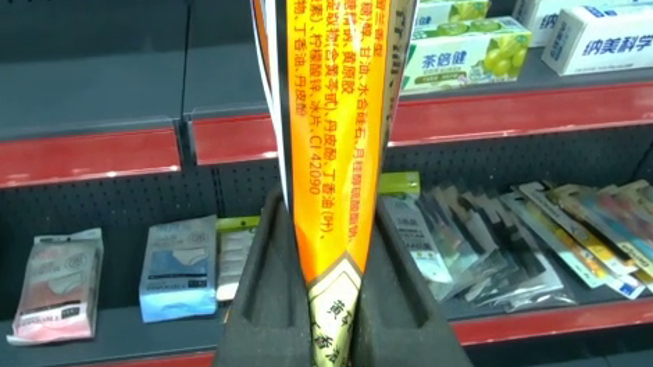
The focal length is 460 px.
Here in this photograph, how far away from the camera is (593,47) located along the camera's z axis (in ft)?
1.54

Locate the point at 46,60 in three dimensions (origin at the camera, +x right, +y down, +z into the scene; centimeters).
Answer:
(-31.3, -13.7, 49.0)

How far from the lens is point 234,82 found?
448 mm

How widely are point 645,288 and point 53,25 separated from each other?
3.210 ft

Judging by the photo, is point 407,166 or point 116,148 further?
point 407,166

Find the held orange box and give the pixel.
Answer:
[332,96]

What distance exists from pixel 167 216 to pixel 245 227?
0.17 metres

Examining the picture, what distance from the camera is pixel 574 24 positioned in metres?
0.47

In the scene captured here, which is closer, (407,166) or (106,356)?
(106,356)

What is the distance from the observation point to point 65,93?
1.417ft

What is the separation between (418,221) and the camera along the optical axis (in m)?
0.78

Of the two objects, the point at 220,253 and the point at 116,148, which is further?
the point at 220,253

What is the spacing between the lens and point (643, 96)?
1.600 feet

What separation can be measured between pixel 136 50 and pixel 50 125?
163 millimetres

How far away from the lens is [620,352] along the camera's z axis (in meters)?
1.14

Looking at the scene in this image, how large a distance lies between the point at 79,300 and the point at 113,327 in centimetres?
6.8

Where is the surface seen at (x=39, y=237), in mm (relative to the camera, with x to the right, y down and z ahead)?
(-536, 100, 799)

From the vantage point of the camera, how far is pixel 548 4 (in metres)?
0.51
